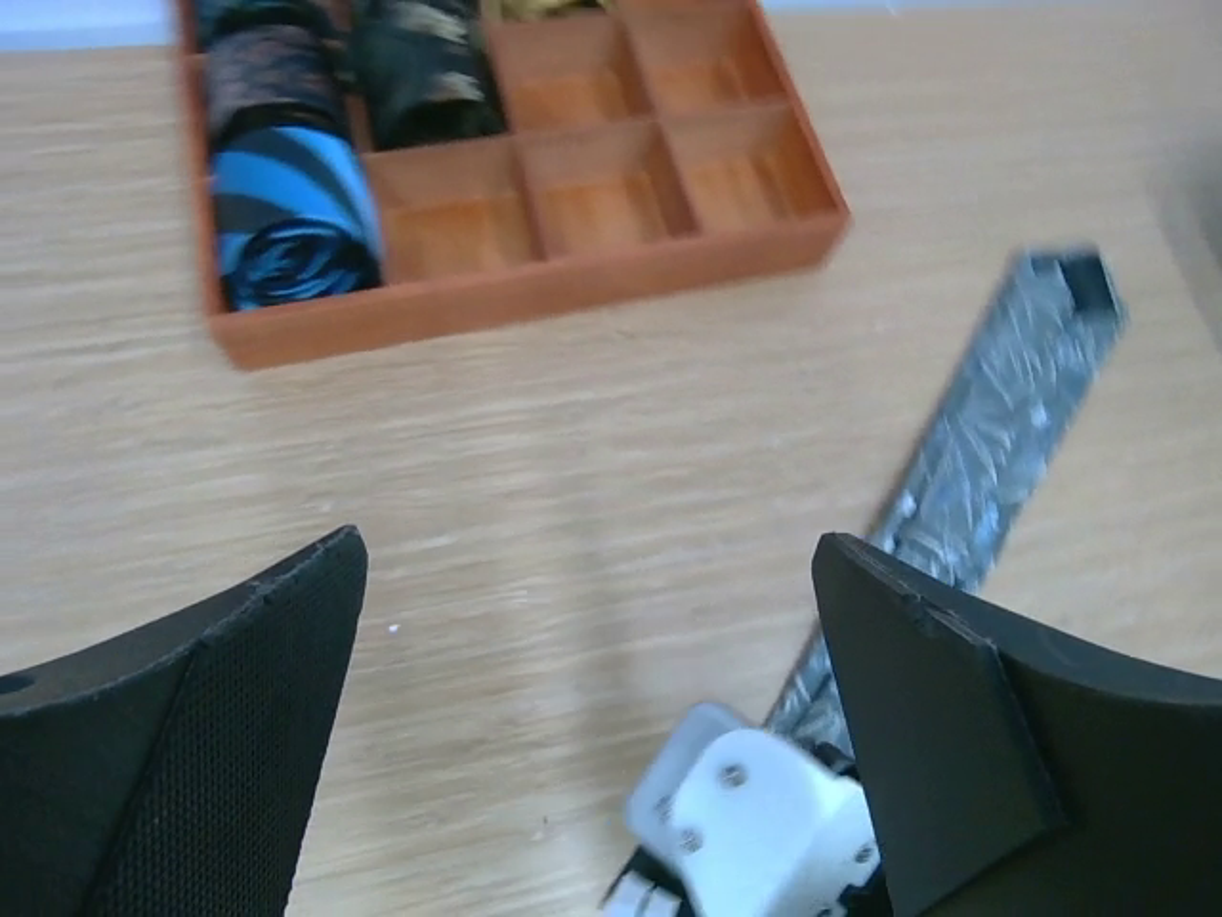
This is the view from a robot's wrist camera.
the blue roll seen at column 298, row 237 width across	2.9 in
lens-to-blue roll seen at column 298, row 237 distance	13.8 in
